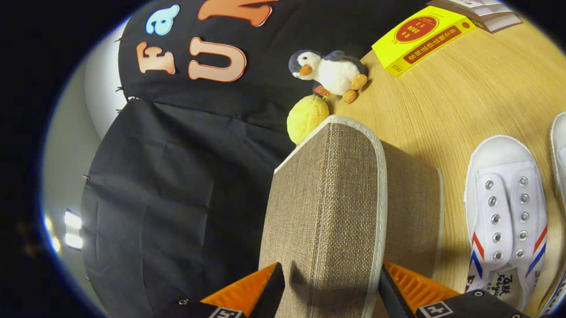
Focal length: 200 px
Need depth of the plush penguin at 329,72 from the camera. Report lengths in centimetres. 47.8cm
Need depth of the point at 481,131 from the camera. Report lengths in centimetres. 15.2cm
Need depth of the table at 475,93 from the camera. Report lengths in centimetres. 16.6cm
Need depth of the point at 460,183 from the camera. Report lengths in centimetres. 16.6cm
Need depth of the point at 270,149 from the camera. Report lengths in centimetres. 119.9cm
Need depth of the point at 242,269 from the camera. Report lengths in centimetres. 94.5cm
